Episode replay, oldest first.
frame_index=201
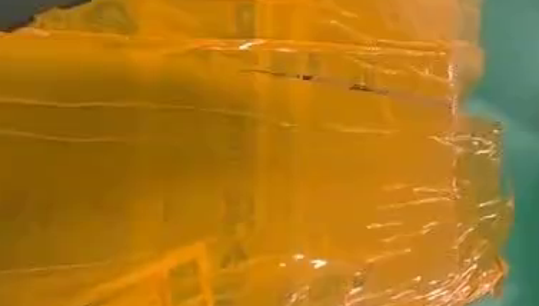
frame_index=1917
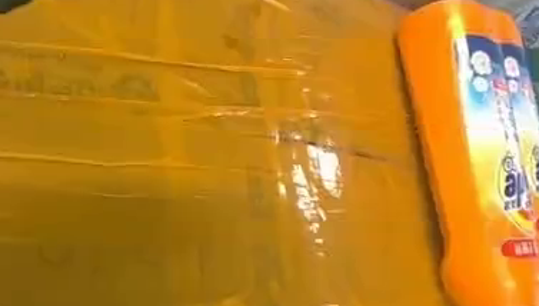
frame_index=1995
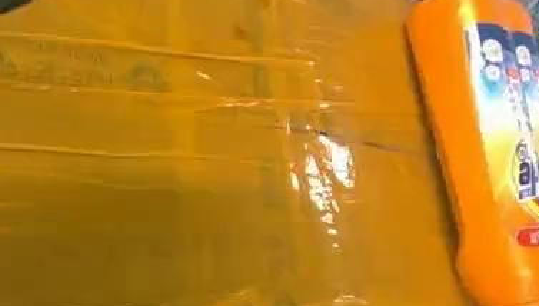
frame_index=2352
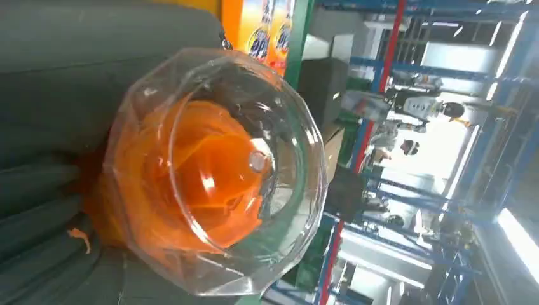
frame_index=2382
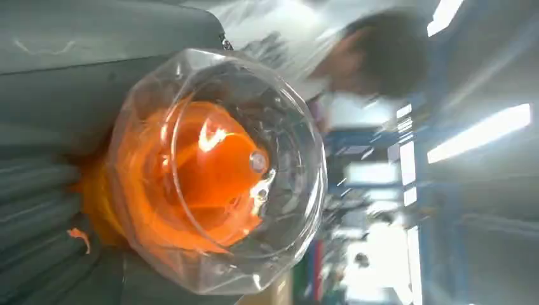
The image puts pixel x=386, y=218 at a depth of 307.2cm.
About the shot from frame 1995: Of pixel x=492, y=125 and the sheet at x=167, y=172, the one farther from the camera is pixel x=492, y=125.
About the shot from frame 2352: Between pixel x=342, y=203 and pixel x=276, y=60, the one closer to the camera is pixel x=276, y=60.
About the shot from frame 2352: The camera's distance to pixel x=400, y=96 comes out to 289.9cm.
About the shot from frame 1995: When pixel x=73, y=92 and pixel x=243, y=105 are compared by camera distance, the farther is pixel x=243, y=105.
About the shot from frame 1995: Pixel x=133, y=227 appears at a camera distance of 26.2cm.
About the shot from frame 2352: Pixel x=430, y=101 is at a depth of 275.1cm.
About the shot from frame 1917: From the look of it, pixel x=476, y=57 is 46.2cm from the camera.
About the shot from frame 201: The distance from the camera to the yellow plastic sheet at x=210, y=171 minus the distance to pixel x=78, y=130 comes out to 4.9cm.
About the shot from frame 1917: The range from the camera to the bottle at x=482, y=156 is 44.0cm.
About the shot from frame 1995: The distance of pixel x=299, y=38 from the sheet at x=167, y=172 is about 14.6cm.
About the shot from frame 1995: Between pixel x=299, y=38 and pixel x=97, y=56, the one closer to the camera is pixel x=97, y=56.
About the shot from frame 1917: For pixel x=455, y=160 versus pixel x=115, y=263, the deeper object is pixel x=455, y=160.
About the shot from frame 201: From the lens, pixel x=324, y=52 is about 36.4cm away.
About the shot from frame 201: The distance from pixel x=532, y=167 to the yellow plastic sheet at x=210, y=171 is 47.1cm.
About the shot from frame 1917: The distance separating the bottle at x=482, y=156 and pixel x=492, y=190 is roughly 2.6cm.
